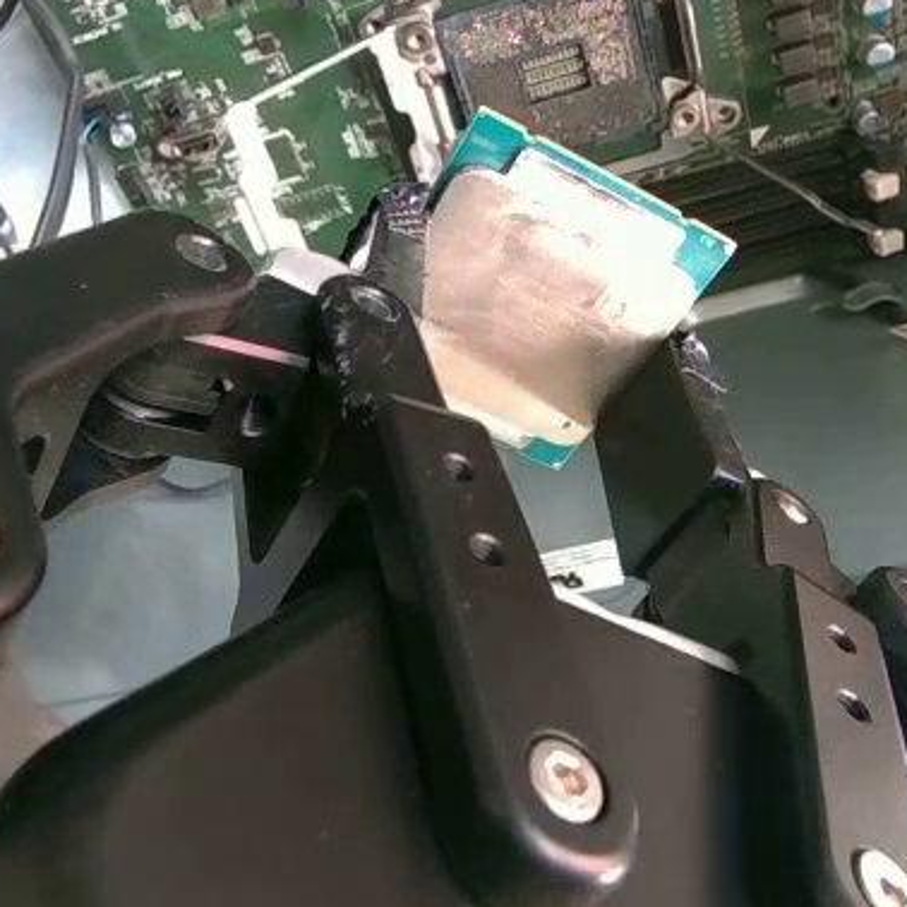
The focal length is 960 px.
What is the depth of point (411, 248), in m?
0.131
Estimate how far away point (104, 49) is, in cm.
28.4
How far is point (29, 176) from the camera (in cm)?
32.1
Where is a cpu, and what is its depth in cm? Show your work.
Position in the image: (557, 303)
Opposite edges: (426, 236), (642, 355)
Span in the image = √((642 − 426)² + (355 − 236)²) = 247 px
Actual span ≈ 3.8 cm
Distance from the camera = focal length × actual span / span in the image = 960 × 3.8 / 247 = 14.8 cm
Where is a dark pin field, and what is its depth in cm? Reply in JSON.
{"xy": [567, 39], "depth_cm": 27.7}
